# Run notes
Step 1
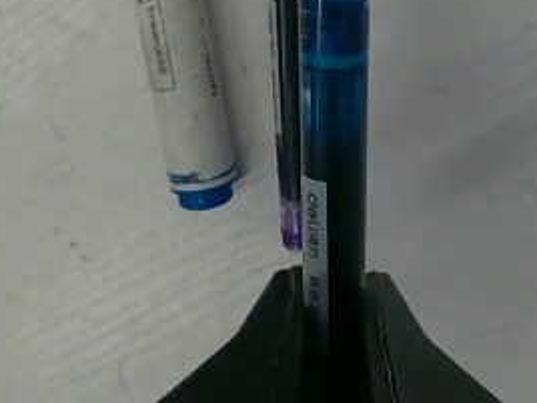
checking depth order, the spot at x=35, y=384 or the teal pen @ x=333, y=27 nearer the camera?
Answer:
The teal pen @ x=333, y=27
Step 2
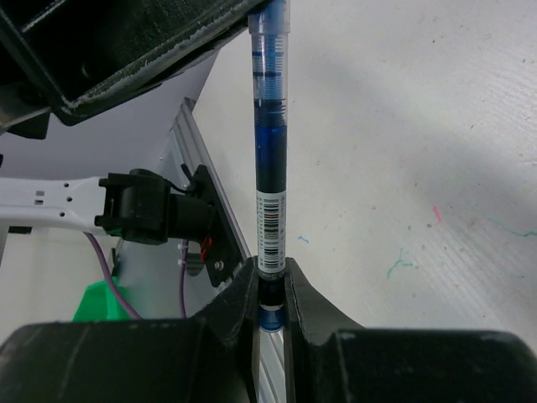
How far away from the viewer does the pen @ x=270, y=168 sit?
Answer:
9.8 cm
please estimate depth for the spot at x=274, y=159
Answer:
9.7 cm
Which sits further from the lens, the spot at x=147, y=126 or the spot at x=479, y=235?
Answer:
The spot at x=147, y=126
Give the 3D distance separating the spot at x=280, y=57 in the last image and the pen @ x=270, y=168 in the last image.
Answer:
3.0 cm
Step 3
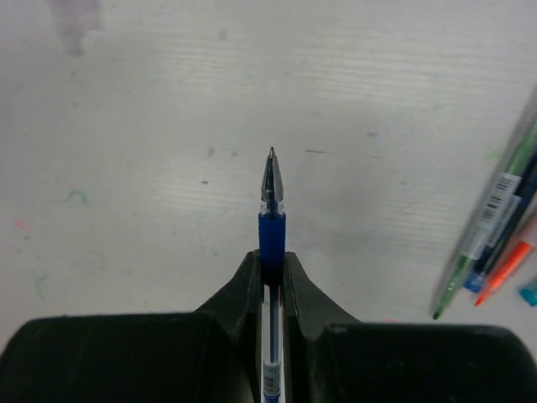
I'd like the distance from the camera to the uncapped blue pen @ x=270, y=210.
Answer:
11.0 cm
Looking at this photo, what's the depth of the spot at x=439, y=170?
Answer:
17.6 cm
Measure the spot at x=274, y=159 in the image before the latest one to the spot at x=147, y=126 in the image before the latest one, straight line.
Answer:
65.5 cm
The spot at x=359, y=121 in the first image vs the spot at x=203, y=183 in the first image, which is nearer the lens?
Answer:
The spot at x=359, y=121 in the first image
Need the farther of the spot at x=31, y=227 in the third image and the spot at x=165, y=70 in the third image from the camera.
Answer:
The spot at x=31, y=227 in the third image
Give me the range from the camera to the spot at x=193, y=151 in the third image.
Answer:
20.3 cm
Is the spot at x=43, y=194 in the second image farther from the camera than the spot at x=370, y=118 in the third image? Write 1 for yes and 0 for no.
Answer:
1
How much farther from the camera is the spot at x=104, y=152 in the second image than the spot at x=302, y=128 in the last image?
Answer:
49.6 cm
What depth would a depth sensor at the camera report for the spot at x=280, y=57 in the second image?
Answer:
8.6 cm
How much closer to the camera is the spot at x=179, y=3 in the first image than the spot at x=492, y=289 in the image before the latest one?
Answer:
3.7 cm
